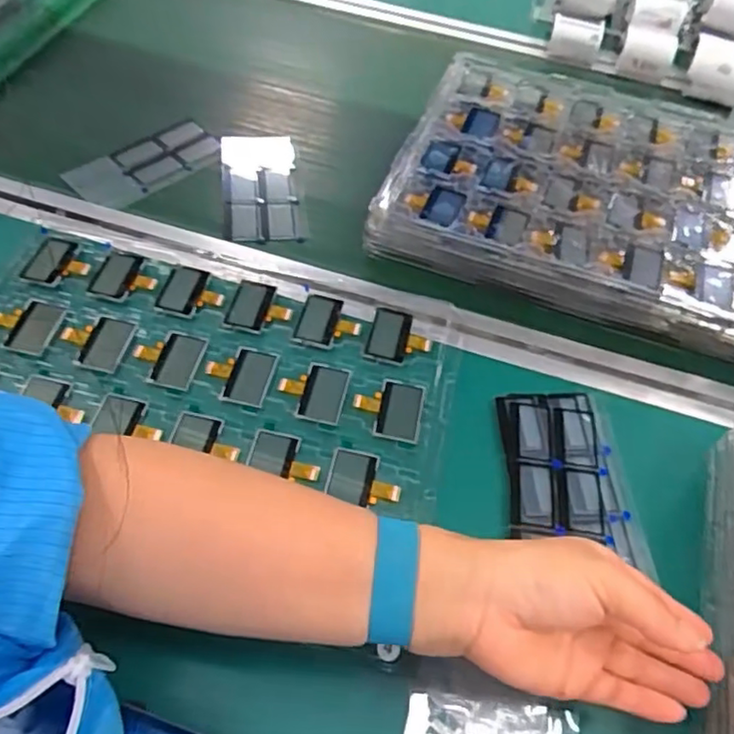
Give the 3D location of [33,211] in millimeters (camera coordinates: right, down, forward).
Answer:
(-287, -134, 545)

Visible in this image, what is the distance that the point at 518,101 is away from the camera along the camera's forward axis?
2.042 ft

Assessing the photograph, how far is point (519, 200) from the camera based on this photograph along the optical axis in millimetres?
538

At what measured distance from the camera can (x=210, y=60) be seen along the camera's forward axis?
69.3cm

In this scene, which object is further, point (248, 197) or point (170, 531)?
point (248, 197)

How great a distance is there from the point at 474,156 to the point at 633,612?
413 mm

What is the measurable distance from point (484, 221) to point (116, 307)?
30.3cm

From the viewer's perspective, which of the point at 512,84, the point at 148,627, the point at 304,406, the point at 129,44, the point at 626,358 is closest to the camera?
the point at 148,627

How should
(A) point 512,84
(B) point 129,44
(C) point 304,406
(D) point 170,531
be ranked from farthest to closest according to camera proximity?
1. (B) point 129,44
2. (A) point 512,84
3. (C) point 304,406
4. (D) point 170,531

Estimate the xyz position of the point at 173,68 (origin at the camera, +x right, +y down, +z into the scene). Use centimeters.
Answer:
(-20.8, -32.0, 67.9)

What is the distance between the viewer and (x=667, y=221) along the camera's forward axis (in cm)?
53.7

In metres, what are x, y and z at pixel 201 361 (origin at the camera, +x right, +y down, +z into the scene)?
(-0.123, -0.004, 0.469)

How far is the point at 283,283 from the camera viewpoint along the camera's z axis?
1.676 feet

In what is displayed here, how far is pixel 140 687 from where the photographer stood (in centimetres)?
34.9

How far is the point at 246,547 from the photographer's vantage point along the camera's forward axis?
0.293 m

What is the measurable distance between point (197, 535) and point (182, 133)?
18.15 inches

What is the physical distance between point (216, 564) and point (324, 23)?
66.6 cm

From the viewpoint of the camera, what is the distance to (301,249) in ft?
1.762

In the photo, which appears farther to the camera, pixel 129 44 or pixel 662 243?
pixel 129 44

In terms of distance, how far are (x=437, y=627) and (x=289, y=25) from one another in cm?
69.0

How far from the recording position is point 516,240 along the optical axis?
50.9cm

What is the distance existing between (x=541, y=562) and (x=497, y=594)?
0.026 m

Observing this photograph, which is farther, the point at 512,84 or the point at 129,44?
the point at 129,44
